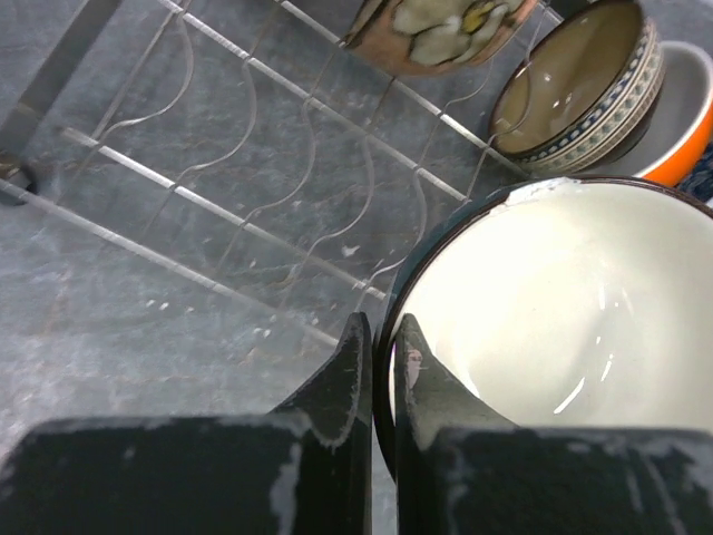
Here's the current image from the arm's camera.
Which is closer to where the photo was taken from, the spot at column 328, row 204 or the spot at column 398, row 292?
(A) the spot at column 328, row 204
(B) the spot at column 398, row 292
B

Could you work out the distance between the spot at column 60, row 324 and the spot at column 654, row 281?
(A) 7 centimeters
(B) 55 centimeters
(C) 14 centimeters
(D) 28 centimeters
D

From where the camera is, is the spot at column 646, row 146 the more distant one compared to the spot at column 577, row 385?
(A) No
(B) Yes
B

